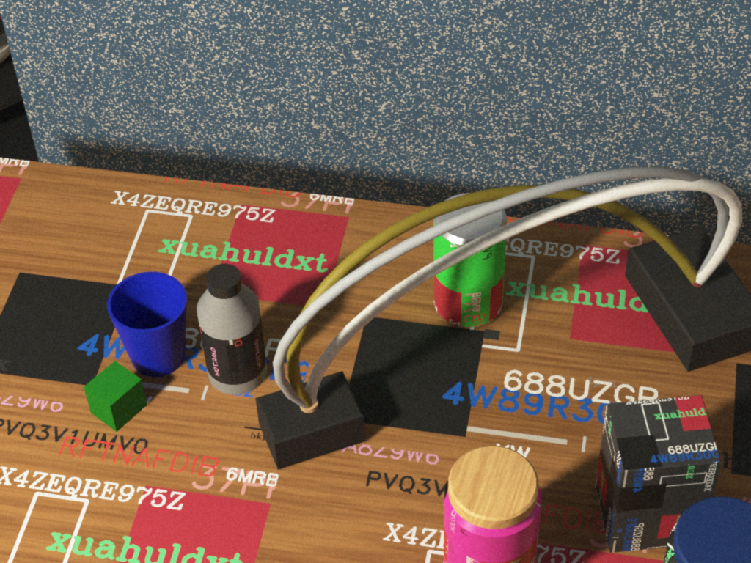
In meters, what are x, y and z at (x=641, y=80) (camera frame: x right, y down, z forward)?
(0.300, -0.227, 1.776)

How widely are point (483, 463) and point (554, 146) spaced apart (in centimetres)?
72.5

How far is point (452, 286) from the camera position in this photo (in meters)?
1.455

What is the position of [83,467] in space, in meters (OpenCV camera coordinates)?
(-0.260, 0.165, 1.403)

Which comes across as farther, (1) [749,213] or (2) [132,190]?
(1) [749,213]

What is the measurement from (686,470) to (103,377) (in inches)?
20.67

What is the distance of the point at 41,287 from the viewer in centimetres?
154.5

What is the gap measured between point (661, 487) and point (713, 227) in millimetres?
729

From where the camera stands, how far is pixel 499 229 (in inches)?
50.92

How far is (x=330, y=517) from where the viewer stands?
1.361m

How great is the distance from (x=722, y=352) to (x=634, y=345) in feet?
0.267

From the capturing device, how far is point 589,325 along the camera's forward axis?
1496 mm

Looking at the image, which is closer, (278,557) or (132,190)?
(278,557)

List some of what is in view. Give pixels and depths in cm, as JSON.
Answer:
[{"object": "box", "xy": [653, 468], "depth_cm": 124.1}, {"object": "can", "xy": [472, 277], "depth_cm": 143.9}]

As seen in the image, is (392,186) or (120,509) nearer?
(120,509)

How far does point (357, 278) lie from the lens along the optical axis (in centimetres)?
122.4

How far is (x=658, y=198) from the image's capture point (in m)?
1.908

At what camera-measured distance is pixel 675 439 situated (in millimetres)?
1258
